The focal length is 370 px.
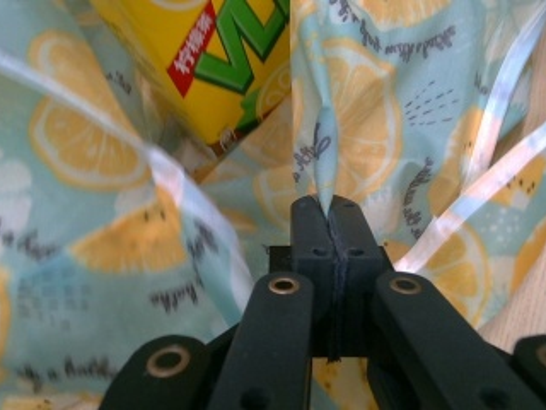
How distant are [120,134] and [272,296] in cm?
8.2

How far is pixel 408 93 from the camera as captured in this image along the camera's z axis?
13.1cm

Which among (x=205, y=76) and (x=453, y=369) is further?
(x=205, y=76)

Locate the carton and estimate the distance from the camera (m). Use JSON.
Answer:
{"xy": [203, 58], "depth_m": 0.121}

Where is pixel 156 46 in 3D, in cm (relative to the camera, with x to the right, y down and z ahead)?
(-3.3, -4.5, 10.7)

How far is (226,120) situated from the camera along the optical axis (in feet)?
0.497

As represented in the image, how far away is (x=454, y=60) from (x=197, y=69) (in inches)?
3.56

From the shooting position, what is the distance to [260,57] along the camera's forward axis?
14.3cm

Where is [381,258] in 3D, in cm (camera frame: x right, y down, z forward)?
(2.2, 1.1, 7.6)

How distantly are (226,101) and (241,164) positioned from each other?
0.031m

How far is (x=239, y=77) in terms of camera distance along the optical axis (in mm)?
142

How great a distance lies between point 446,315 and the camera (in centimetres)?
6.0

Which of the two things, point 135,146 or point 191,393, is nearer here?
point 191,393

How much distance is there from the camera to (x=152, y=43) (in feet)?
0.346

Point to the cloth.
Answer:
[94,257]

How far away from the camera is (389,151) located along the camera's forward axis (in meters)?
0.120

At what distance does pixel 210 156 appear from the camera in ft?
0.548

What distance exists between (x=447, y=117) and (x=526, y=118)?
5.6 cm

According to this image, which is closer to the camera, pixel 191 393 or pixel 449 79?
pixel 191 393
